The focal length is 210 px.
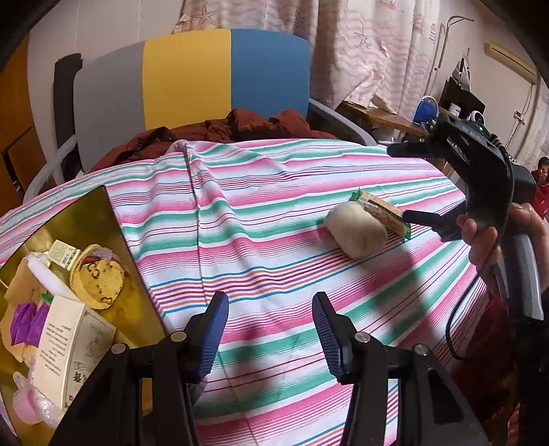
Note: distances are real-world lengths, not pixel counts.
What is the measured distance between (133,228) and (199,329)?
23.4 cm

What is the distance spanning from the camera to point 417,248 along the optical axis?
27.5 centimetres

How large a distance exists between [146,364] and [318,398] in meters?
0.14

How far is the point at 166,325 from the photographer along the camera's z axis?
16.6cm

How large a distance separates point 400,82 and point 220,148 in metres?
1.41

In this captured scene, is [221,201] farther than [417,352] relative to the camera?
Yes

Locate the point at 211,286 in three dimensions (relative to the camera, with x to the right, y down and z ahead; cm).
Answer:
(-5.8, 4.7, 20.0)

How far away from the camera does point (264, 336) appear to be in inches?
6.83

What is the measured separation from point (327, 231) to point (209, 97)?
79.0 centimetres

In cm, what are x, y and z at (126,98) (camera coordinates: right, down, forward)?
(-59.7, -58.7, 57.3)

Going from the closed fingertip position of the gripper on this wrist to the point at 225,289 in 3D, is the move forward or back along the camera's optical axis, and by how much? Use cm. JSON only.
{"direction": "forward", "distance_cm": 7.0}

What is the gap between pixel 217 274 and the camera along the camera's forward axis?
0.21 meters

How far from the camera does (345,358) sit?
0.219ft

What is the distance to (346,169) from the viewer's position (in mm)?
394

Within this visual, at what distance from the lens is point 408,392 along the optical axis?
0.05 m

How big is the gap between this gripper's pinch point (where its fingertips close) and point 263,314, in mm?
68

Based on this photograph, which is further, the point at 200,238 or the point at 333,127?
the point at 333,127

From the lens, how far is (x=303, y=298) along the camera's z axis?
205mm

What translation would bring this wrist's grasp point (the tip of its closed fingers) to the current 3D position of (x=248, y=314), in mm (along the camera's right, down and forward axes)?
(-19, 35, 56)

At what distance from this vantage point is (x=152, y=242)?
226 mm

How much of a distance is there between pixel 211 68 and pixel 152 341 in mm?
931

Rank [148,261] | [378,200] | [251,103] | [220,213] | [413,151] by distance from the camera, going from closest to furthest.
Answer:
[413,151] → [148,261] → [220,213] → [378,200] → [251,103]

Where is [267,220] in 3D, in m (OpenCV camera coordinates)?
(-0.003, -0.025, 0.276)

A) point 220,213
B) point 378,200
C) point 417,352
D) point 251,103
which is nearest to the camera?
point 417,352

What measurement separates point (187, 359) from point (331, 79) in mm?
1125

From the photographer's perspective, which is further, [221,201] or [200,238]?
[221,201]

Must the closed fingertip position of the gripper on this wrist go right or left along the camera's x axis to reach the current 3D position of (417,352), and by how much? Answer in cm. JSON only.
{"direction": "right", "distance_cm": 6.0}
